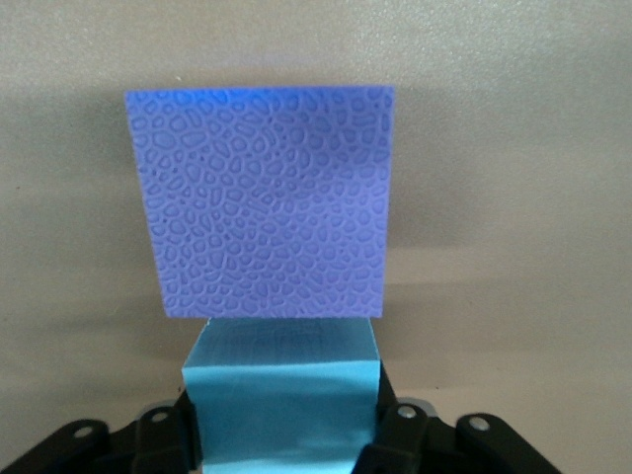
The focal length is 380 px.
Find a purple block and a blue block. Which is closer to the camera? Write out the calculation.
Purple block: pixel (264, 182), depth ≈ 9.4 cm
Blue block: pixel (281, 390), depth ≈ 11.9 cm
Depths: 9.4 < 11.9
Closer to the camera: purple block
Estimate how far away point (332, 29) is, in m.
0.129
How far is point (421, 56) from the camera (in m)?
0.132
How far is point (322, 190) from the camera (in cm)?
9.4
